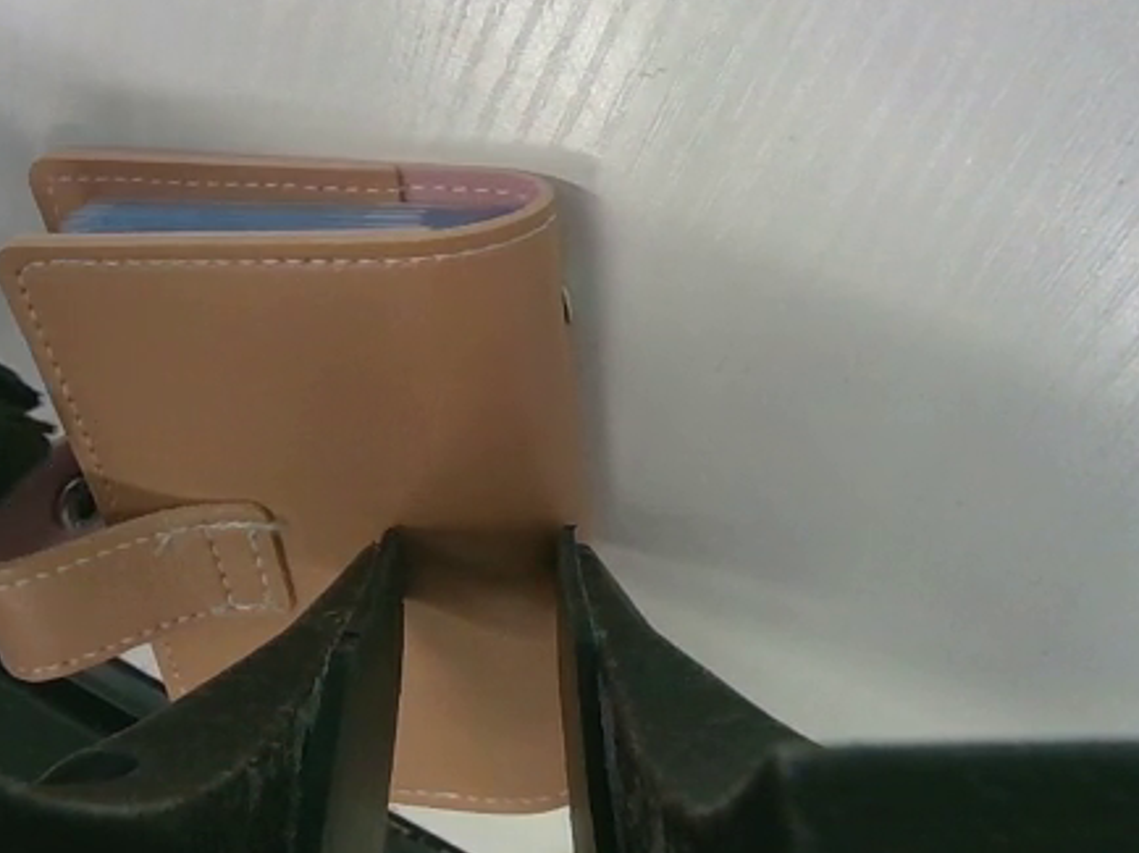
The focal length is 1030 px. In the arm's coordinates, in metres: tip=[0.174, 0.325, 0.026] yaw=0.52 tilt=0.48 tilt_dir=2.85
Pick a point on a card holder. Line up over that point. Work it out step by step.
Card holder: at (279, 397)
Where the gripper would land: (479, 566)
Offset right in the picture ≈ -0.025 m
Offset up in the picture ≈ 0.027 m
Picture right, in the arm's axes = (cos(yaw), sin(yaw)) = (cos(0.52), sin(0.52)) = (0.868, 0.497)
Picture up, in the arm's axes = (-sin(yaw), cos(yaw)) = (-0.497, 0.868)
Move = offset right × picture right + offset up × picture up = -0.025 × (0.868, 0.497) + 0.027 × (-0.497, 0.868) = (-0.035, 0.011) m
New position = tip + move = (0.174, 0.325) + (-0.035, 0.011) = (0.139, 0.336) m
Length of the move = √((-0.035)² + 0.011²) = 0.037 m
Lined up before the move (within 0.02 m)? 0.037 ≥ 0.02, so no
